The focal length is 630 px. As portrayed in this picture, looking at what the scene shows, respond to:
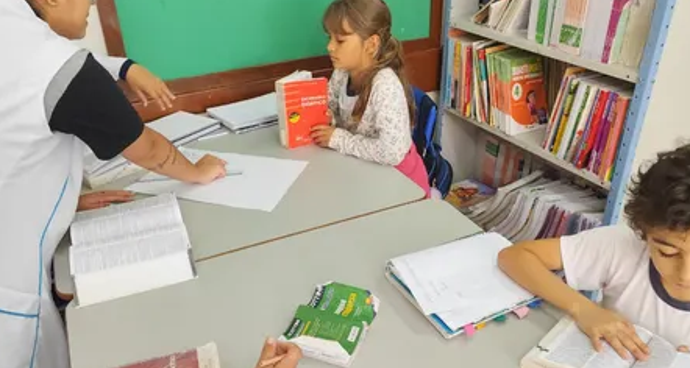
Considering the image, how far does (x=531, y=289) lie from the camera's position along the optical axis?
1.06m

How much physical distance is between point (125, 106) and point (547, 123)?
1.50 m

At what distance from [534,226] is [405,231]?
1.05 metres

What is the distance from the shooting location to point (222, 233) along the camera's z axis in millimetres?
1315

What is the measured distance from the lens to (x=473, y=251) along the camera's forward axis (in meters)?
1.17

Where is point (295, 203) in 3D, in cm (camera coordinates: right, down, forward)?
(-11, 4, 144)

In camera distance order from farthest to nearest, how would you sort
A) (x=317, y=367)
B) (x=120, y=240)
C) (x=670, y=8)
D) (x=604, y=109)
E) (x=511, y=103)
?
1. (x=511, y=103)
2. (x=604, y=109)
3. (x=670, y=8)
4. (x=120, y=240)
5. (x=317, y=367)

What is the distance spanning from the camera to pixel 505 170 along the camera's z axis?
2.60m

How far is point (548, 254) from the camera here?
112cm

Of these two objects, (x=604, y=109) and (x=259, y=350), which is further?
(x=604, y=109)

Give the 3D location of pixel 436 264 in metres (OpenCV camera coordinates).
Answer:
(0.16, 0.14, 1.13)

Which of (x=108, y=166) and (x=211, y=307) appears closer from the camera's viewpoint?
(x=211, y=307)

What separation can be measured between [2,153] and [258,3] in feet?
3.67

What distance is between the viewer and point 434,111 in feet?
6.53

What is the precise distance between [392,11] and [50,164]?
1.41 m

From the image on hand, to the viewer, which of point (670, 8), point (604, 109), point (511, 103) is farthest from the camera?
point (511, 103)

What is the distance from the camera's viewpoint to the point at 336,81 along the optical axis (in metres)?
1.98

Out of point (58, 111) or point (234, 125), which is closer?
point (58, 111)

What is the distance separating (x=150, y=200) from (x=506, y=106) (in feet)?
4.32

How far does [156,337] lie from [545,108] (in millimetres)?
1658

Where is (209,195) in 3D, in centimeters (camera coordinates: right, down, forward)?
(-31, 3, 146)

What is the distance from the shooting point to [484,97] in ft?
7.53

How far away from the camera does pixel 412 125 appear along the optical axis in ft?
6.36
